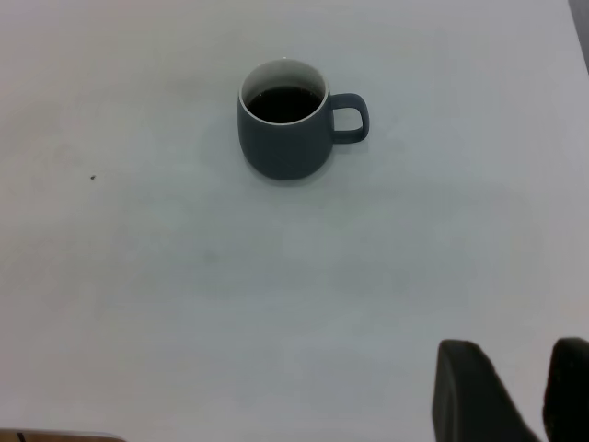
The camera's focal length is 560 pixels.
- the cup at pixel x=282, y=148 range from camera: 51.8 cm.
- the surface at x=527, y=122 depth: 61.9 cm.
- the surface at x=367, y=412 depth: 47.1 cm.
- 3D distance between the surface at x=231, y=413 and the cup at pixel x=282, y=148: 23.8 cm.
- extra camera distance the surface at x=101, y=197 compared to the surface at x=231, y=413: 10.5 cm.
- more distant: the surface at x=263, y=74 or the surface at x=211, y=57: The surface at x=211, y=57.
